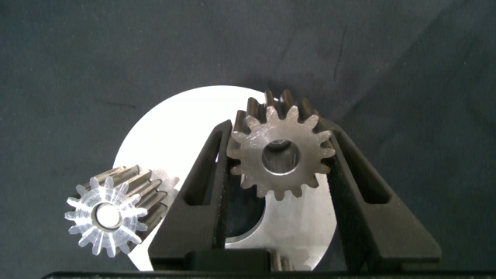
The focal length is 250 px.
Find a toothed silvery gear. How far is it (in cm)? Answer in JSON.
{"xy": [276, 148], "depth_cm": 10.9}
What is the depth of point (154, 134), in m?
0.140
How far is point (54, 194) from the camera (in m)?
0.160
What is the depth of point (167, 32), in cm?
14.5
